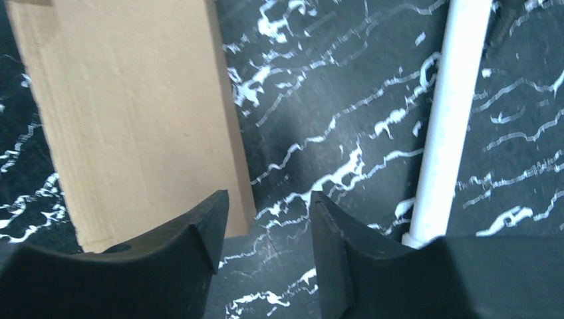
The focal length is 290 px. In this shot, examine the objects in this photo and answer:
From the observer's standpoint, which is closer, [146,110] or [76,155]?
[146,110]

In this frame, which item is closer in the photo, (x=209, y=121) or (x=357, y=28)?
(x=209, y=121)

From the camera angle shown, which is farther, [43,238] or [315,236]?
[43,238]

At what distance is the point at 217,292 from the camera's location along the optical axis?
25.3 cm

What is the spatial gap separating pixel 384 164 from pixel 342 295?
0.591ft

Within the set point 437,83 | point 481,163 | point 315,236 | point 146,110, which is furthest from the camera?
point 481,163

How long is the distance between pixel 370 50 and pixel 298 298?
0.22 metres

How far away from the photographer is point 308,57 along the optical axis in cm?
22.5

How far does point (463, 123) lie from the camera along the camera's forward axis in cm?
20.7

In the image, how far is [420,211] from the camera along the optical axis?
221mm

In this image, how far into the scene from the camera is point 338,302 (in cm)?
7.9

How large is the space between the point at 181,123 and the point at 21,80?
0.522ft

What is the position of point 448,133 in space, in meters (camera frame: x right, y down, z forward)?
(0.121, -0.021, 0.208)

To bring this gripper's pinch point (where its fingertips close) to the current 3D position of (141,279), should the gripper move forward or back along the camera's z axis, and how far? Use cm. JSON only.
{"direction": "back", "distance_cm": 9.3}

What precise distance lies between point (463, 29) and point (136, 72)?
8.68 inches

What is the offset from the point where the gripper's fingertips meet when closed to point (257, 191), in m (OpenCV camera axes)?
(-0.013, 0.006, 0.091)

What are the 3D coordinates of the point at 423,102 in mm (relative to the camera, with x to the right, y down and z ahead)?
(112, -48, 229)

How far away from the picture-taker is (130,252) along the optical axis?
0.07m

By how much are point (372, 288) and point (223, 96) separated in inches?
6.02

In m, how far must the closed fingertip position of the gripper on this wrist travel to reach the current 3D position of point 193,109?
0.08

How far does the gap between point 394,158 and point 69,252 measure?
0.949ft

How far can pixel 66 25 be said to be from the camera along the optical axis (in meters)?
0.17

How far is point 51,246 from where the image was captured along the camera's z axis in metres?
0.25

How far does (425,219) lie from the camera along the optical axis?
219 millimetres

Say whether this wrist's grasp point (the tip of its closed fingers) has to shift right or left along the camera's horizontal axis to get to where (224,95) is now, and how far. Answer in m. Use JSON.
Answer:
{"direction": "left", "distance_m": 0.029}

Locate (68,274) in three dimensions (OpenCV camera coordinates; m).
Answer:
(-0.031, 0.016, 0.041)

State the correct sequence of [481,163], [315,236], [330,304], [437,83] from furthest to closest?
1. [481,163]
2. [437,83]
3. [315,236]
4. [330,304]
